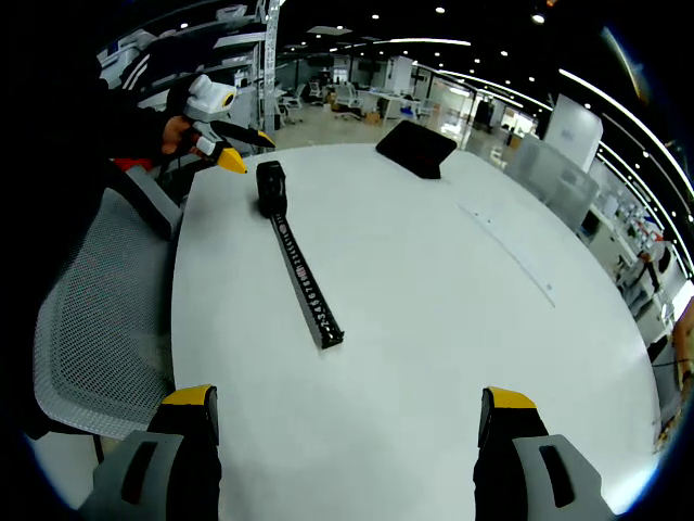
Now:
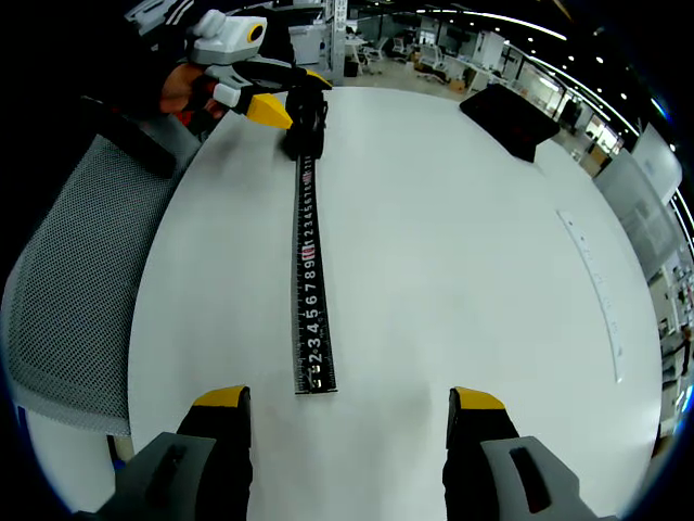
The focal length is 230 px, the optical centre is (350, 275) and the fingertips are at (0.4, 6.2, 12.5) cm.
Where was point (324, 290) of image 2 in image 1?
[324, 300]
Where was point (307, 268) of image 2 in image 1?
[305, 286]
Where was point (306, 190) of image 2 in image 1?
[285, 237]
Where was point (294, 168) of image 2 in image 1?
[270, 224]
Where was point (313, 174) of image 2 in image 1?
[287, 225]
